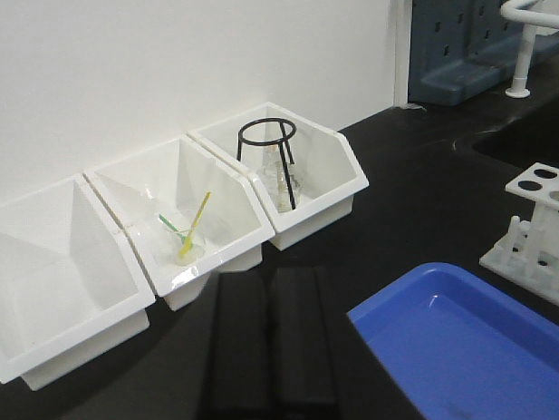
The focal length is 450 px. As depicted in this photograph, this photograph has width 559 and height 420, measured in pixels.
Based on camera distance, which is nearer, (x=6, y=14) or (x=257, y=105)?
(x=6, y=14)

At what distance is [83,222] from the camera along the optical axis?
60.1cm

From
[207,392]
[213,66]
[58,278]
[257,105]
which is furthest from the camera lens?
[257,105]

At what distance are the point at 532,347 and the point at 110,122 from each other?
0.558m

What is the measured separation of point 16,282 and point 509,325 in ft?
1.928

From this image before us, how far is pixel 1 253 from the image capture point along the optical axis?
567 millimetres

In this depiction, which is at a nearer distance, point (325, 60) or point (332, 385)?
point (332, 385)

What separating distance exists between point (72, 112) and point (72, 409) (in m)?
0.352

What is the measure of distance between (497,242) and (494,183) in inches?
6.03

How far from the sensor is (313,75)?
2.558 feet

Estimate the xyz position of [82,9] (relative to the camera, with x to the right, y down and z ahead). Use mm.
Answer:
(-237, -242, 526)

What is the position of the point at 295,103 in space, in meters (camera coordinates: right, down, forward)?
(0.029, -0.188, 0.783)

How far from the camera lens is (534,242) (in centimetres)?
49.3

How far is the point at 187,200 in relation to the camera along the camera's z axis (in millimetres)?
687

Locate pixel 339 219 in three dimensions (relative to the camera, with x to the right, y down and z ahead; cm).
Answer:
(8.6, 1.3, 64.3)

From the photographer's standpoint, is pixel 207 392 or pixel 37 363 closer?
pixel 207 392

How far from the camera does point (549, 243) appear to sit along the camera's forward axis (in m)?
0.499

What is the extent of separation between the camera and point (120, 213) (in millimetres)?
513

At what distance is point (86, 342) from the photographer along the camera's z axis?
0.466 m

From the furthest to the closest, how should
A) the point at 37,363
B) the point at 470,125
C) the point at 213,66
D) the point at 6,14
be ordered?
the point at 470,125, the point at 213,66, the point at 6,14, the point at 37,363

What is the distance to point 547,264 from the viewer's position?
516 mm

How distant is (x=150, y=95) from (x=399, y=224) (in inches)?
15.38

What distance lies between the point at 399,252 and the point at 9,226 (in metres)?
0.502
